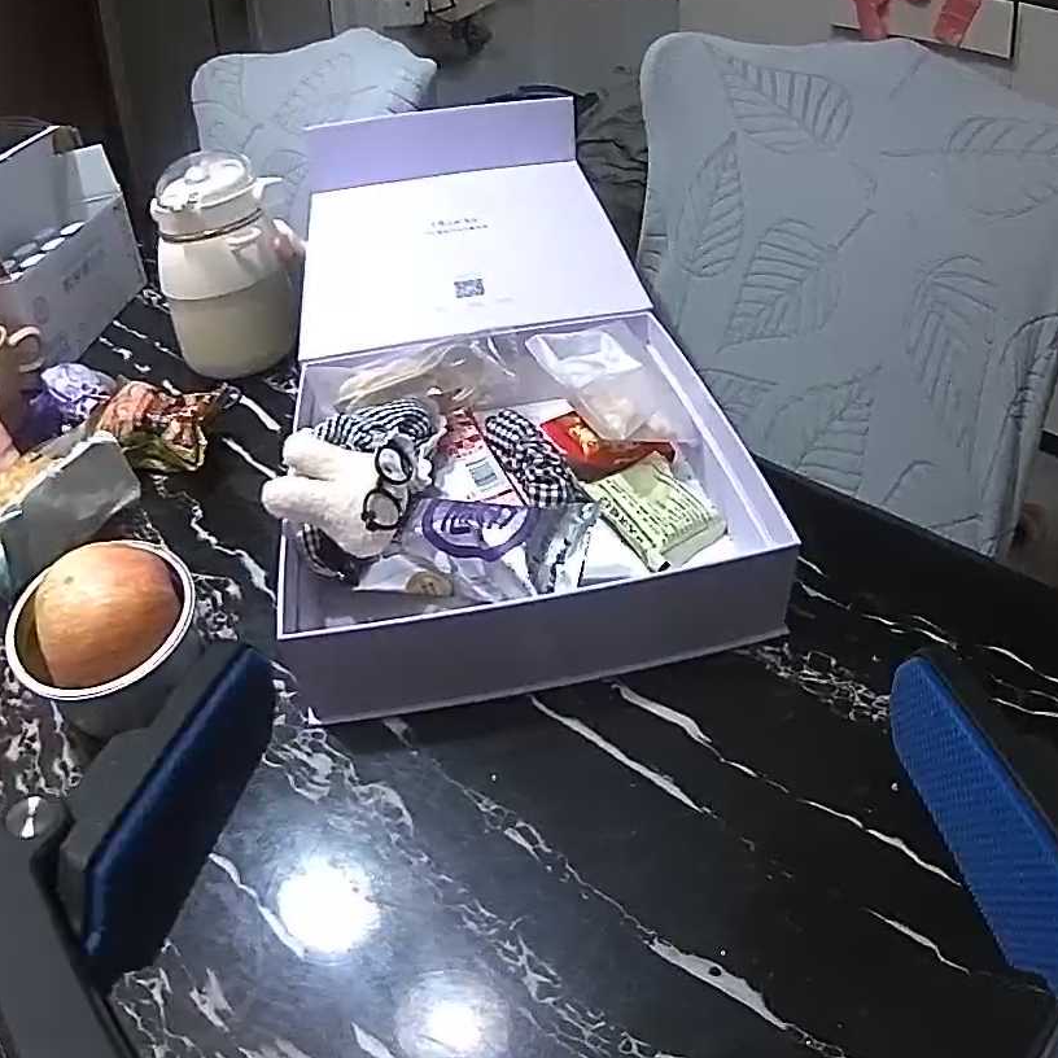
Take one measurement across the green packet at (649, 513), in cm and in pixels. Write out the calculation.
True span ≈ 4.3 cm
Endpoints: (623, 536), (685, 483)
Span in the image = √((685 − 623)² + (536 − 483)²) = 82 px
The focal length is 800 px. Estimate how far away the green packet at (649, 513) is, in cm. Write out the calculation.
Distance = focal length × true span ÷ span in the image = 800 × 4.3 ÷ 82 = 42.0 cm
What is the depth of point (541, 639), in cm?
31.9
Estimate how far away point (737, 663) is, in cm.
34.6
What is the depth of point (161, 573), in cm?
31.1
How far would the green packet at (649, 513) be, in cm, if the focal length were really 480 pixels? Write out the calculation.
Distance = focal length × true span ÷ span in the image = 480 × 4.3 ÷ 82 = 25.2 cm
